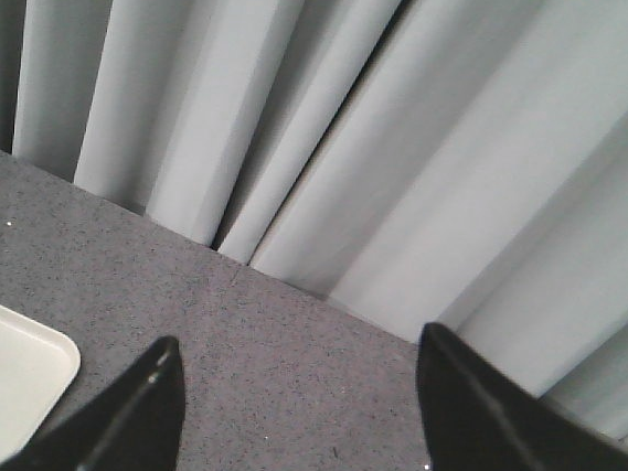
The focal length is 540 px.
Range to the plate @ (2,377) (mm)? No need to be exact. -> From the lens, the plate @ (2,377) is about 456 mm away.
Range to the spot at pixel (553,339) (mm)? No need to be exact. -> From the lens, the spot at pixel (553,339) is about 663 mm away.
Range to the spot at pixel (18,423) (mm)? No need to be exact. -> From the lens, the spot at pixel (18,423) is about 436 mm away.
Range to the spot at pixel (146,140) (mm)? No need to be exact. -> From the lens, the spot at pixel (146,140) is about 639 mm away.
